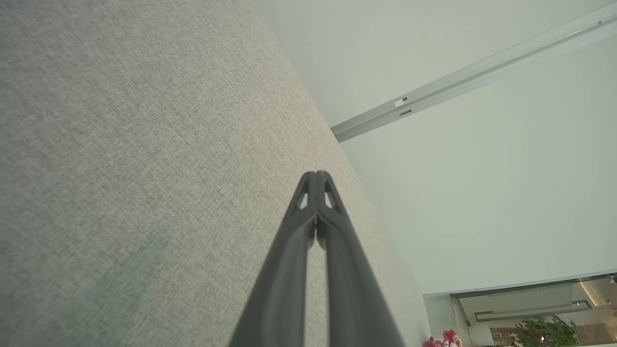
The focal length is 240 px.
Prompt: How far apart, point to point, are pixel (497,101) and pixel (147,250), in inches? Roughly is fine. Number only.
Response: 31

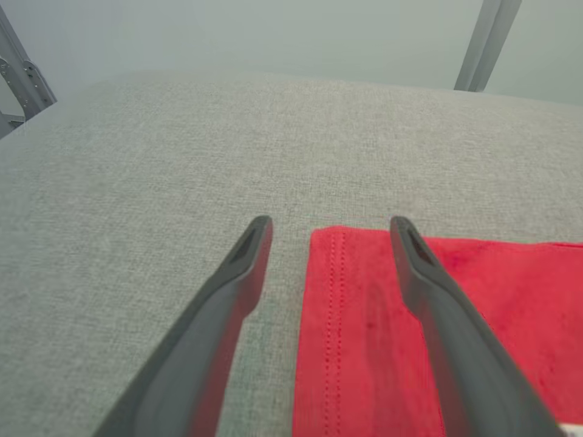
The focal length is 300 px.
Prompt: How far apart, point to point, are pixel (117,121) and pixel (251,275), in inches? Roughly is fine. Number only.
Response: 10

